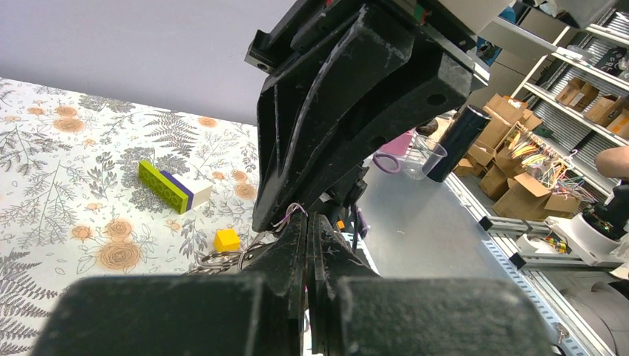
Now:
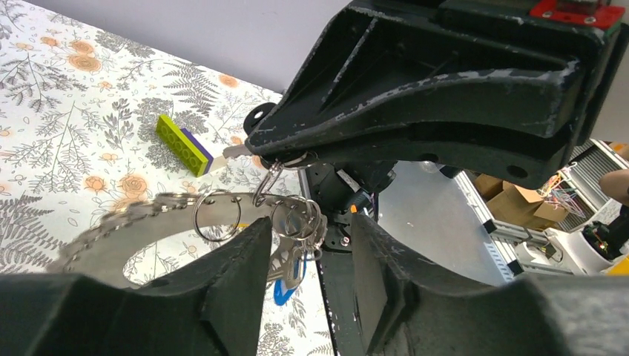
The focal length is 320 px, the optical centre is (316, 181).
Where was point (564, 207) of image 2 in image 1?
[575, 196]
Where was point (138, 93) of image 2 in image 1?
[120, 145]
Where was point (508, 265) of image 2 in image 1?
[510, 259]
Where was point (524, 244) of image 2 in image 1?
[524, 236]
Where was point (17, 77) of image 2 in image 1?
[6, 147]
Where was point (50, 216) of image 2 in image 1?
[37, 269]
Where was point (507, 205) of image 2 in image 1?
[516, 203]
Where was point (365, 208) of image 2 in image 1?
[352, 223]
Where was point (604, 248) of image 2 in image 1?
[609, 228]
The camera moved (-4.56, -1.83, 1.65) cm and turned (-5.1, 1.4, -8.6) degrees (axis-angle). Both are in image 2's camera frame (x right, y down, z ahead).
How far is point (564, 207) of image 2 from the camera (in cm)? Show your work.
Same point in image 1: (575, 196)
Lens distortion: small
Without the rotation = (575, 196) rotated by (5.1, -1.4, 8.6) degrees = (558, 205)
Parallax in x = 558 - 564 = -6 px, too small to triangulate
Depth by eye ≈ 270.2 cm
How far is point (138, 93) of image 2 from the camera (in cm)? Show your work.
Same point in image 1: (120, 145)
Lens distortion: small
Without the rotation = (120, 145) rotated by (5.1, -1.4, 8.6) degrees = (115, 84)
Parallax in x = 115 - 138 = -23 px
Pixels from centre = 115 - 316 = -201 px
Depth = (focal length × move right - pixels from centre × move ahead) / parallax = (320 × (-4.56) - (-201) × 1.65) / (-23) = (-1459.2 - (-331.65)) / (-23) = -1127.55 / (-23) = 49.0 cm
